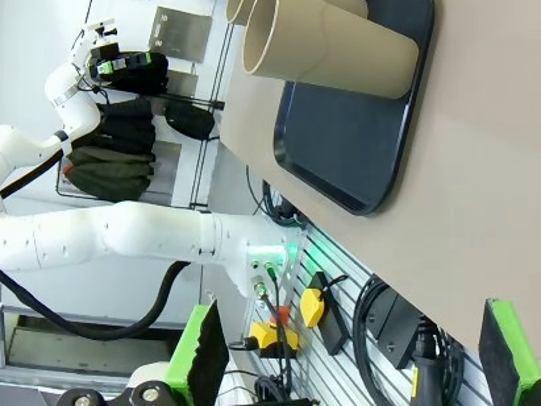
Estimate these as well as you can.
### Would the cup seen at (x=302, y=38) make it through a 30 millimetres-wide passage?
no

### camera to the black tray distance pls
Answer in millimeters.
589 millimetres

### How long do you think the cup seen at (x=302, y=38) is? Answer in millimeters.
167 millimetres

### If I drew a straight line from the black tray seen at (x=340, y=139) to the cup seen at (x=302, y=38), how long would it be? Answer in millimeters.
214 millimetres

